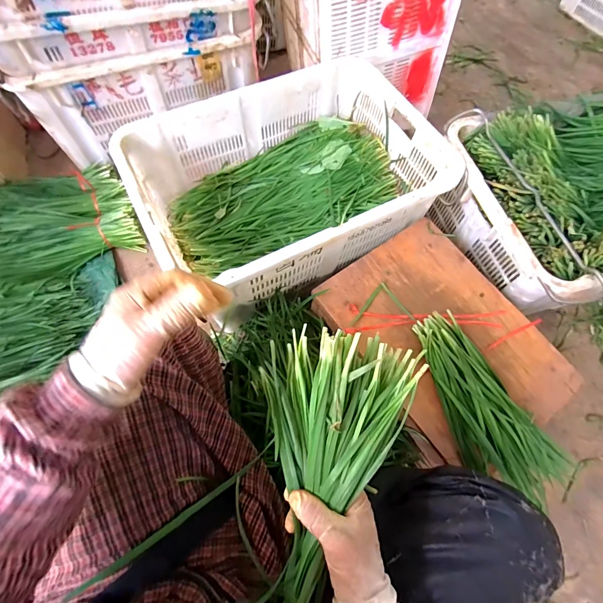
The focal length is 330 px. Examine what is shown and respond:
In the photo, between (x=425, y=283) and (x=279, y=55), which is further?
(x=279, y=55)

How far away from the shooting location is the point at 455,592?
34.9 centimetres

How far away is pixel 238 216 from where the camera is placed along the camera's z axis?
0.843m

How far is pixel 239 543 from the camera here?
1.379 feet

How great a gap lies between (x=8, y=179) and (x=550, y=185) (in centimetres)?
140.4

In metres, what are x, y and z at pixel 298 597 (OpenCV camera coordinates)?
(-0.003, 0.292, 0.327)

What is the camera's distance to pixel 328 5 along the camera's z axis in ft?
2.528

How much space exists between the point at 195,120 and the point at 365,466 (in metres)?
0.798

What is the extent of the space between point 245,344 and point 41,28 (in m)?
0.791

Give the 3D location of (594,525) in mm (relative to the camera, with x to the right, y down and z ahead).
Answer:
(670, 513, 758)

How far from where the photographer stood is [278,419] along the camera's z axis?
39.5cm

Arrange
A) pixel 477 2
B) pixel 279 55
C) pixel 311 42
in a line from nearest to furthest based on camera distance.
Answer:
pixel 311 42, pixel 279 55, pixel 477 2

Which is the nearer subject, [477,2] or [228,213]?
[228,213]

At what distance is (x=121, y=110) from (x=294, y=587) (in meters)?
1.108

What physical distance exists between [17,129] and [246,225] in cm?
86.5

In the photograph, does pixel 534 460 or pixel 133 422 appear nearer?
pixel 133 422

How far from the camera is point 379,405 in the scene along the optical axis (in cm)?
35.1

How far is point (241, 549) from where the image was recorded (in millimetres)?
416

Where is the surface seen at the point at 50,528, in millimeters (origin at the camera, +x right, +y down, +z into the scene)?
(-206, 186, 271)

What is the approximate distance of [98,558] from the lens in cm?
36.2

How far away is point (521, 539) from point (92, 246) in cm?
111.4

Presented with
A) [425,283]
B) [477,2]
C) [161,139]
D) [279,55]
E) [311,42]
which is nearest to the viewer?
[425,283]

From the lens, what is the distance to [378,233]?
0.785m
